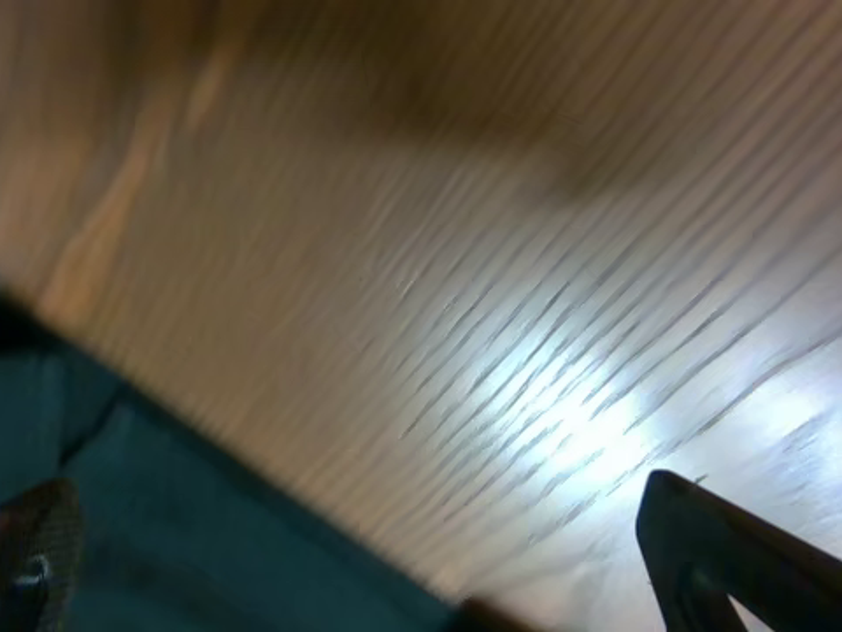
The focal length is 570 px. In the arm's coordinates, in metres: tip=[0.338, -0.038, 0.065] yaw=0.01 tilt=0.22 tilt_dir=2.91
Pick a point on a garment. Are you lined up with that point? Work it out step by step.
Garment: at (209, 555)
Where the gripper would land: (411, 338)
Gap right in the image ≈ -0.075 m
Gap up in the image ≈ -0.102 m
Image right, in the arm's axes = (cos(yaw), sin(yaw)) = (cos(0.01), sin(0.01)) = (1.000, 0.010)
Image up, in the arm's axes = (-sin(yaw), cos(yaw)) = (-0.010, 1.000)
Move = gap right * image right + gap up * image up = -0.075 * (1.000, 0.010) + (-0.102) * (-0.010, 1.000) = (-0.074, -0.103) m
Target = tip + move = (0.338, -0.038) + (-0.074, -0.103) = (0.264, -0.141) m
Distance to move = sqrt((-0.074)^2 + (-0.103)^2) = 0.127 m
Lined up (within 0.02 m)? 0.127 >= 0.02, so no
